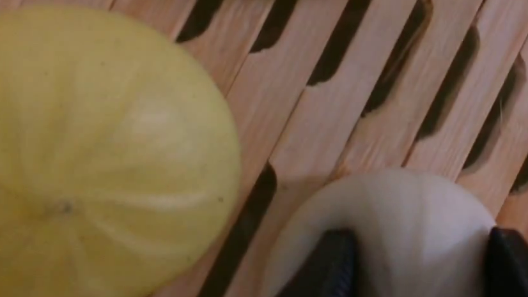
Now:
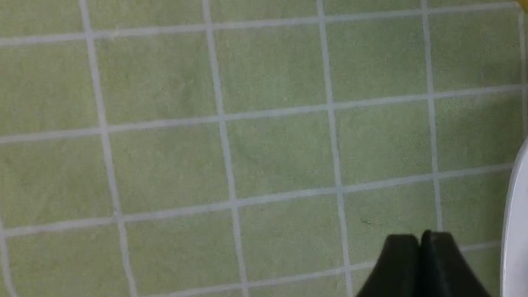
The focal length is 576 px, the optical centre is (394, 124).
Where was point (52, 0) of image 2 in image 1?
out of view
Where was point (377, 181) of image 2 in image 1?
out of view
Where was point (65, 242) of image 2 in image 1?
out of view
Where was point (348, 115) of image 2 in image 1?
out of view
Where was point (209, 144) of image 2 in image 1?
out of view
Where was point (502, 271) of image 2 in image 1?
out of view
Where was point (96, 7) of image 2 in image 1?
out of view
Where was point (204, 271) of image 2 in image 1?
out of view
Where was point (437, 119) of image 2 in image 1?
out of view
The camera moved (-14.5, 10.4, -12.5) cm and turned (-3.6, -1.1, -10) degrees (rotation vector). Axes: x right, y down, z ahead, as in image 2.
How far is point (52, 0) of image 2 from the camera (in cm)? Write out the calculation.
Same point in image 1: out of view, so can't triangulate
Depth: about 23.7 cm
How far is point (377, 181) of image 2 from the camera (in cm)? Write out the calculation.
Same point in image 1: out of view, so can't triangulate
Depth: about 27.6 cm
